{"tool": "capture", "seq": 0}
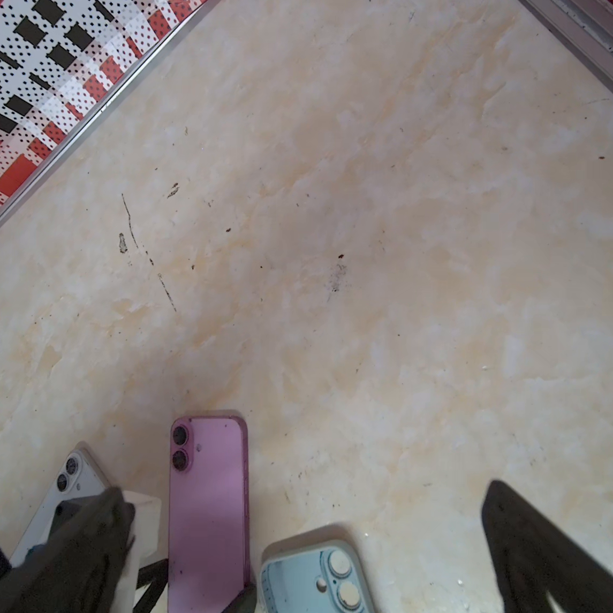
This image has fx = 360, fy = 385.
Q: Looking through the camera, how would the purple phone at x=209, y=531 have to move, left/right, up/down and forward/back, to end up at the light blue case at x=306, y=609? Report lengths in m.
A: 0.074 m right, 0.028 m down and 0.036 m back
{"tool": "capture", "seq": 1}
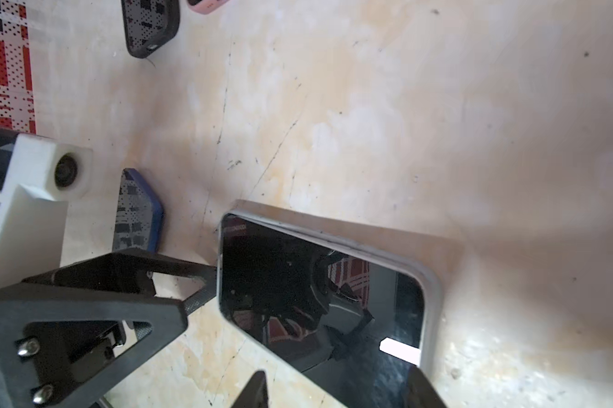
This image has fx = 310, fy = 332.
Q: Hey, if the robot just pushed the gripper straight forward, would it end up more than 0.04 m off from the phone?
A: No
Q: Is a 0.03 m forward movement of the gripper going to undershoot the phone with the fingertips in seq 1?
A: Yes
